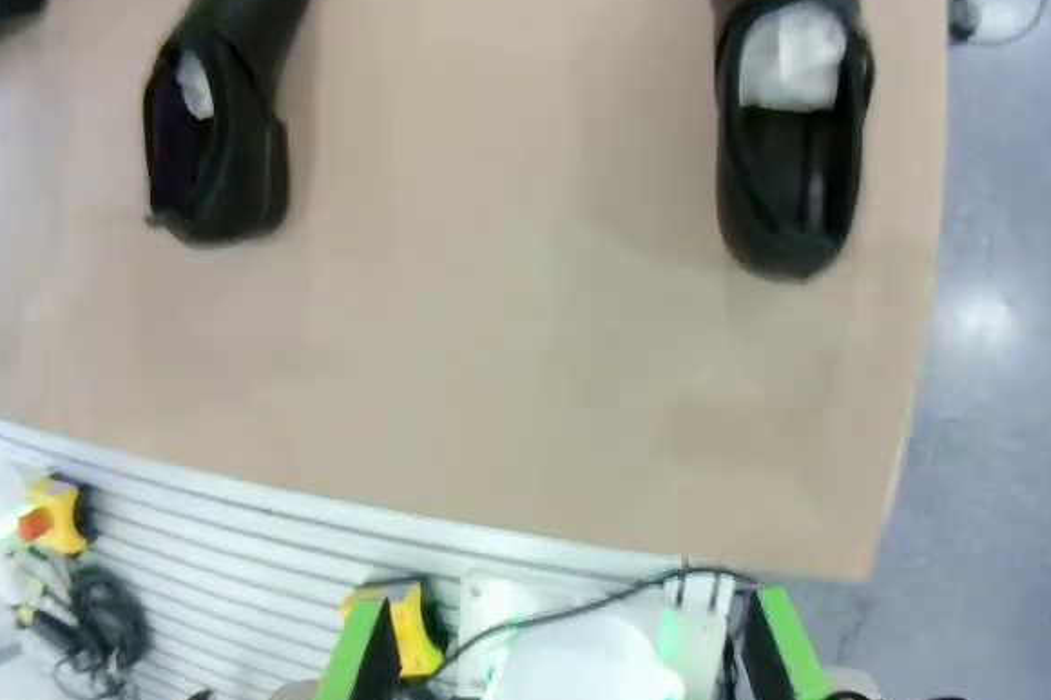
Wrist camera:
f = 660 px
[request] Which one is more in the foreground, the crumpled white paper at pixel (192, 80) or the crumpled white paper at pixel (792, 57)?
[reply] The crumpled white paper at pixel (792, 57)
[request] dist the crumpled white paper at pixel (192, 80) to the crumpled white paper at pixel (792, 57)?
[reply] ~34.4 cm
